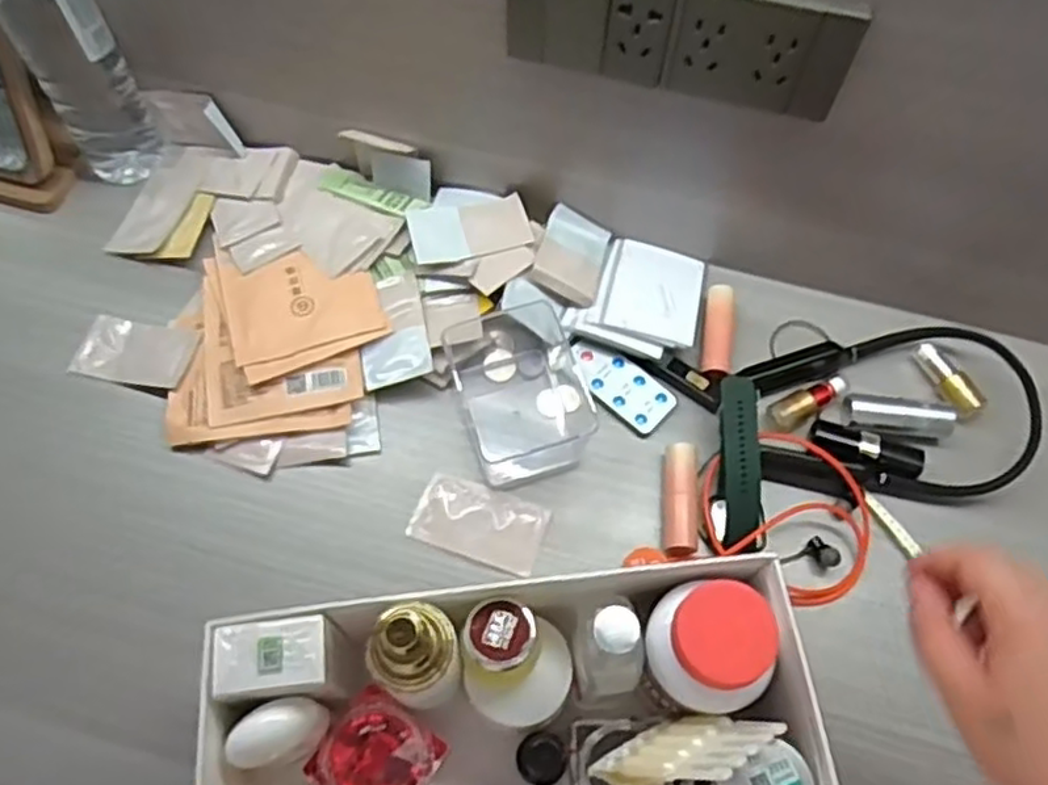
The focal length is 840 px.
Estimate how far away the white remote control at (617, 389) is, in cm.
60.6
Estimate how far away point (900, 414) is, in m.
0.575
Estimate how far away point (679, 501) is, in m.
0.555
